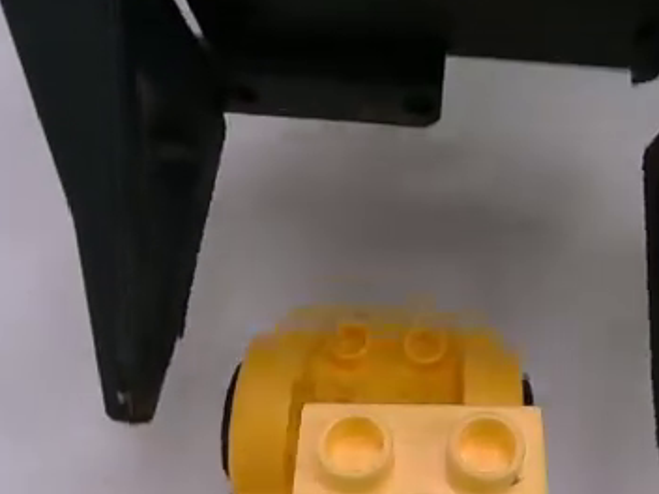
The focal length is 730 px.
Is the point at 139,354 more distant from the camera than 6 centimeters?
Yep.
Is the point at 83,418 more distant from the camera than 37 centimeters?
Nope.
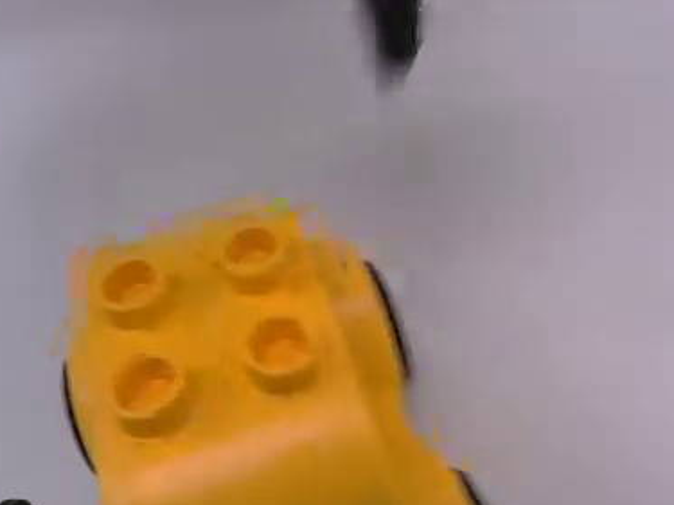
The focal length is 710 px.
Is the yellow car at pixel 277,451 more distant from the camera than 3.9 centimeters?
Yep.
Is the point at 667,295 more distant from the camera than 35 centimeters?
Nope.
